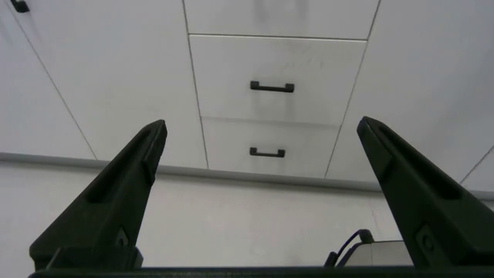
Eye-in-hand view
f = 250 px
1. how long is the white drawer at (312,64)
35.8 cm
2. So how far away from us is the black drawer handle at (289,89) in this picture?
56.6 cm
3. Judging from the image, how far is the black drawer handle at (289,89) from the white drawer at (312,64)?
7.2 cm
